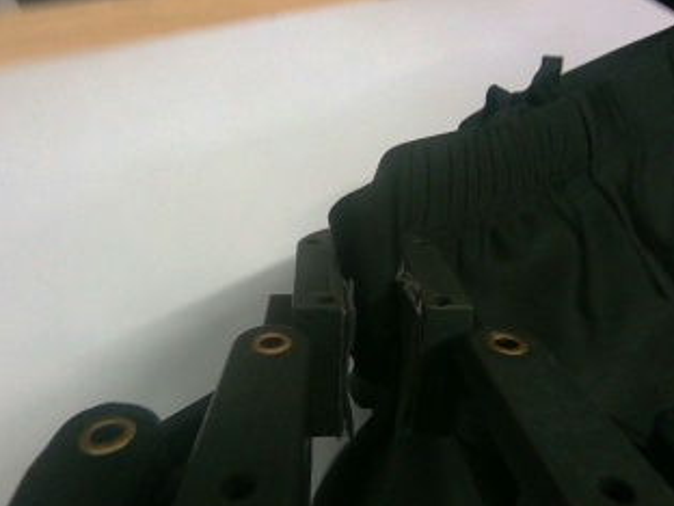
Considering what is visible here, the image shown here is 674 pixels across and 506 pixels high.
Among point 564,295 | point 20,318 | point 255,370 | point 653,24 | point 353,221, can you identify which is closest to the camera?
point 255,370

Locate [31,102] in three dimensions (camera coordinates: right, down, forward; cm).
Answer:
(-15.5, -7.6, 23.0)

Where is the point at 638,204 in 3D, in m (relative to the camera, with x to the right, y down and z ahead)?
(0.145, -0.023, 0.231)

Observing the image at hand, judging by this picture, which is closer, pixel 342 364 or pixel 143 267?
pixel 342 364

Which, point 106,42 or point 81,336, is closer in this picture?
point 81,336

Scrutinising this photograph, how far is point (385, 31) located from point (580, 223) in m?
0.21

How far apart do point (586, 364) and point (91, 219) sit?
8.19 inches

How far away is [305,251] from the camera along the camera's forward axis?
10.0 cm

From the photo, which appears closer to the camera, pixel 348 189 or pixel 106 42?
pixel 348 189

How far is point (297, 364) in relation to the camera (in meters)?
0.07

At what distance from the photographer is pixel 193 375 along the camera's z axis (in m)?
0.16

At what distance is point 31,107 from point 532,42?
14.00 inches

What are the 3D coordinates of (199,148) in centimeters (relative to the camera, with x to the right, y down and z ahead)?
(-6.9, -5.3, 23.4)

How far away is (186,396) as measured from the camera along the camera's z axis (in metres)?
0.16

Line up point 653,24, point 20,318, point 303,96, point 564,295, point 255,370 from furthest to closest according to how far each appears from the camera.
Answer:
point 653,24 > point 303,96 > point 564,295 > point 20,318 > point 255,370

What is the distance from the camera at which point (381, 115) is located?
28.1cm

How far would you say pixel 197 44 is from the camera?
289 mm

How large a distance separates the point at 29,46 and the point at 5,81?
0.235 ft

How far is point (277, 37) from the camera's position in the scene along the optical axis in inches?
12.21

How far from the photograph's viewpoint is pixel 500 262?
196 mm

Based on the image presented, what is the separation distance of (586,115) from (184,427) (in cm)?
22.3

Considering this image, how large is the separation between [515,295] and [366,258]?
10.8 centimetres

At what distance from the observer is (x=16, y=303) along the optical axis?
0.17 meters
